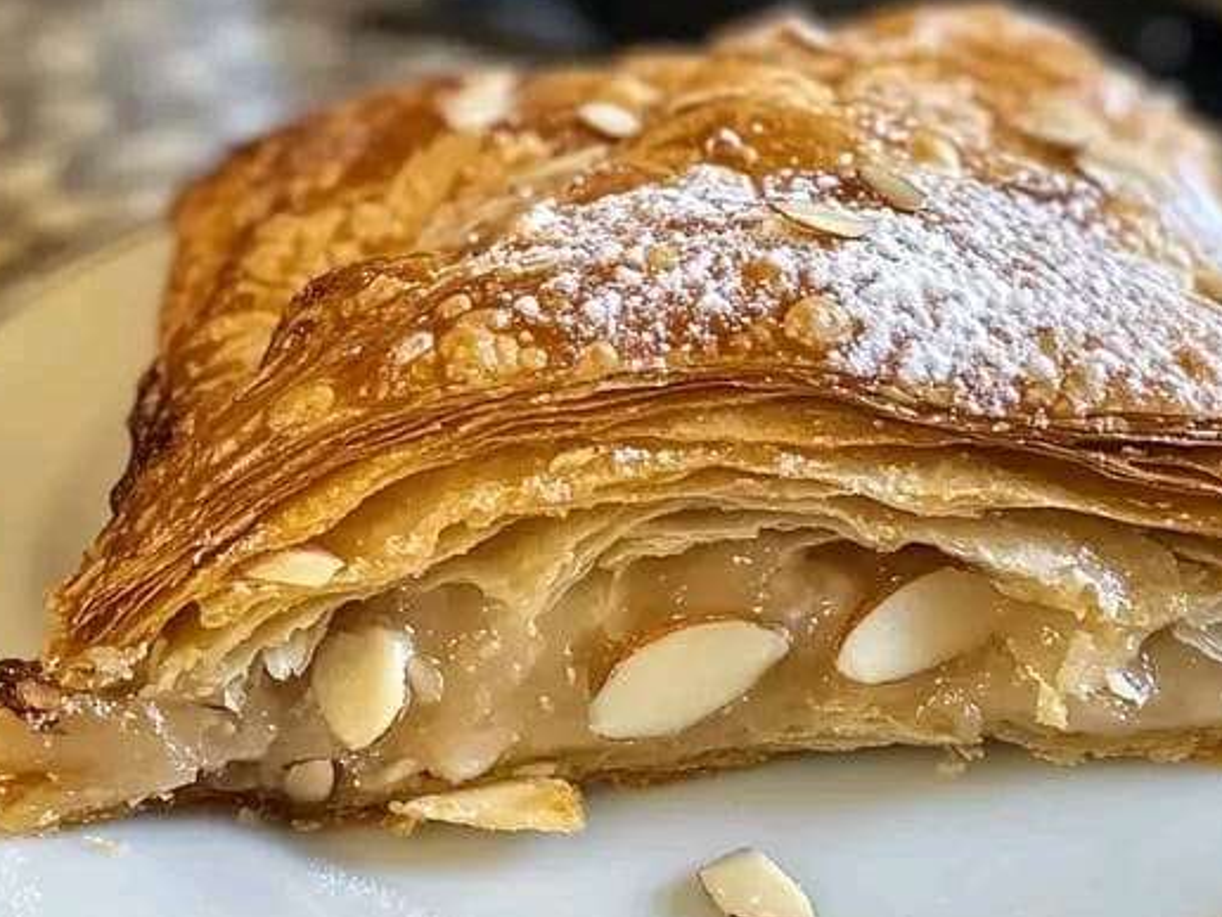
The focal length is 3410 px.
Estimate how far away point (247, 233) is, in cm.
30.8
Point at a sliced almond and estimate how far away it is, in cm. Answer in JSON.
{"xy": [683, 678], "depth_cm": 27.8}
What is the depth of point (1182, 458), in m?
0.27
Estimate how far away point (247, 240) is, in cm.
30.7
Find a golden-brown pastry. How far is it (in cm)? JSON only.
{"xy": [740, 444], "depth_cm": 26.8}
